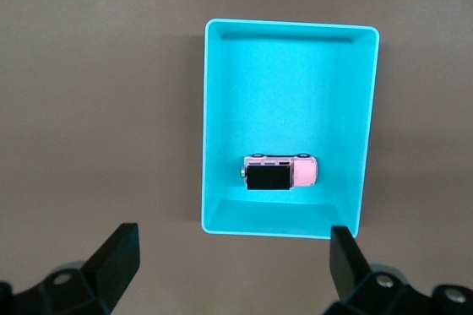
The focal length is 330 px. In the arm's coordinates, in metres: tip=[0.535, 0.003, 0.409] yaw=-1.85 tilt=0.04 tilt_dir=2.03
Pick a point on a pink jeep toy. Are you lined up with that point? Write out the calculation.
Pink jeep toy: pixel (265, 171)
Spot straight below the gripper: (256, 114)
Offset right in the image: about 0.015 m
Offset up in the image: about -0.087 m
Image right, in the arm's axes = (cos(yaw), sin(yaw)) = (cos(-1.85), sin(-1.85)) = (-0.276, -0.961)
Image up, in the arm's axes = (-sin(yaw), cos(yaw)) = (0.961, -0.276)
Move = offset right * image right + offset up * image up = 0.015 * (-0.276, -0.961) + (-0.087) * (0.961, -0.276) = (-0.088, 0.010) m
New position = tip + move = (0.535, 0.003) + (-0.088, 0.010) = (0.447, 0.013) m
Distance to move = sqrt((-0.088)^2 + 0.010^2) = 0.089 m
Lined up (within 0.02 m)? 0.089 >= 0.02, so no
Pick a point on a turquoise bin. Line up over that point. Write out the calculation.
Turquoise bin: pixel (289, 86)
Spot straight below the gripper: (256, 114)
Offset right in the image: about 0.057 m
Offset up in the image: about 0.049 m
Image right, in the arm's axes = (cos(yaw), sin(yaw)) = (cos(-1.85), sin(-1.85)) = (-0.276, -0.961)
Image up, in the arm's axes = (-sin(yaw), cos(yaw)) = (0.961, -0.276)
Move = offset right * image right + offset up * image up = 0.057 * (-0.276, -0.961) + 0.049 * (0.961, -0.276) = (0.031, -0.068) m
New position = tip + move = (0.535, 0.003) + (0.031, -0.068) = (0.566, -0.065) m
Distance to move = sqrt(0.031^2 + (-0.068)^2) = 0.075 m
Lined up already (within 0.02 m)? 0.075 >= 0.02, so no
